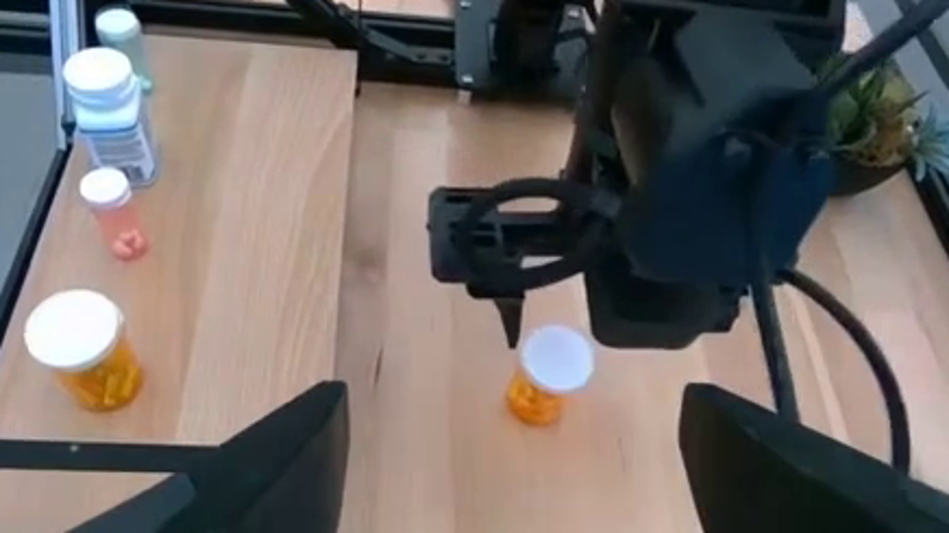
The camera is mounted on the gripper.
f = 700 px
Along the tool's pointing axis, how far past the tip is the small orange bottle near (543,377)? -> Depth-wise, along the approach, the small orange bottle near (543,377) lies in front of the fingers by 0.282 m.
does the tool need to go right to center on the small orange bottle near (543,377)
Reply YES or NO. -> YES
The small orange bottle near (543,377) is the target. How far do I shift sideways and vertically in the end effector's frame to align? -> To center the small orange bottle near (543,377) on the tool axis, the gripper moves 0.046 m right and 0.138 m down.
